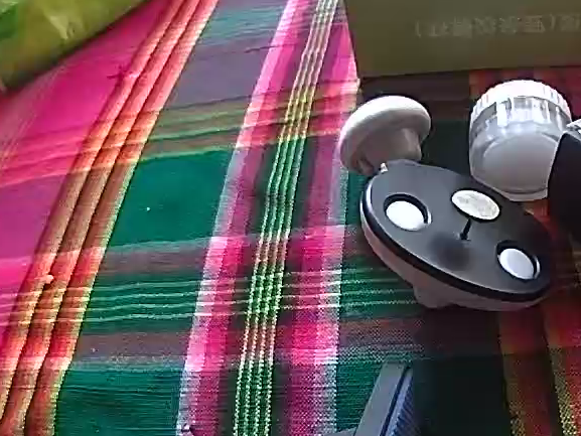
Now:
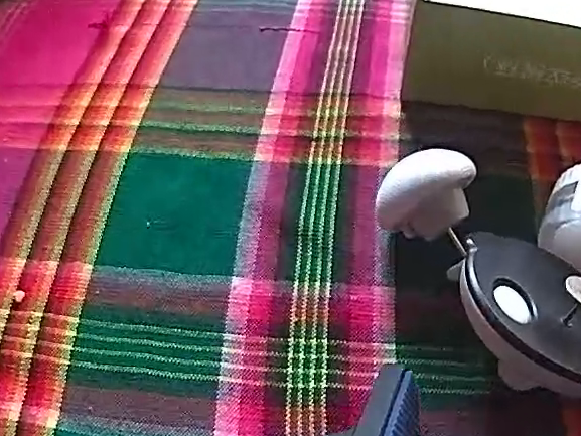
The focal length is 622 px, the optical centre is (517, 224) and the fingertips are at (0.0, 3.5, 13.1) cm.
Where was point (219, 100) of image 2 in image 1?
[211, 110]
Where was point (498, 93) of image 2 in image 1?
[442, 53]
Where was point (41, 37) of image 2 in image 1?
[70, 94]
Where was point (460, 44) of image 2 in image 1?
[390, 16]
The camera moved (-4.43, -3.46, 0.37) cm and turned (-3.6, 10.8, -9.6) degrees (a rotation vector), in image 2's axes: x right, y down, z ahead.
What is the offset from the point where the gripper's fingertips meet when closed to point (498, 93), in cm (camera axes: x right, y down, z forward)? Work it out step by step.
In image 1: (442, 53)
Lens distortion: small
Corrected for the turn = (442, 53) rotated by (3.6, -10.8, 9.6) degrees = (352, -18)
Disparity in x = 352 − 498 = -146 px
Pixels from centre = 352 − 517 = -165 px
Depth = (focal length × move right − pixels from centre × move ahead) ÷ disparity = (622 × (-4.43) − (-165) × 0.37) ÷ (-146) = (-2755.46 − (-61.05)) ÷ (-146) = -2694.41 ÷ (-146) = 18.5 cm
Right of the camera = (x − centre x) × depth ÷ focal length = (498 − 517) × 18.5 ÷ 622 = -0.6 cm
Down from the camera = (y − centre y) × depth ÷ focal length = (93 − 224) × 18.5 ÷ 622 = -3.9 cm
From the fingertips = (right, down, depth) − fingertips = (-0.6, -3.9, 18.5) − (0.0, 3.5, 13.1) = (-0.6, -7.4, 5.4) cm
Between the fingers? no
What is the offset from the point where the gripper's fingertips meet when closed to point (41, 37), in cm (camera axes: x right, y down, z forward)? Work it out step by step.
In image 1: (70, 94)
Lens distortion: noticeable, but triangulation still works here
Corrected for the turn = (70, 94) rotated by (3.6, -10.8, 9.6) degrees = (-111, -73)
Disparity in x = -111 − 41 = -152 px
Pixels from centre = -111 − 517 = -628 px
Depth = (focal length × move right − pixels from centre × move ahead) ÷ disparity = (622 × (-4.43) − (-628) × 0.37) ÷ (-152) = (-2755.46 − (-232.36)) ÷ (-152) = -2523.1 ÷ (-152) = 16.6 cm
Right of the camera ≈ -16.9 cm
Down from the camera ≈ -6.6 cm
From the fingertips = (right, down, depth) − fingertips = (-16.9, -6.6, 16.6) − (0.0, 3.5, 13.1) = (-16.9, -10.1, 3.5) cm
Between the fingers? no
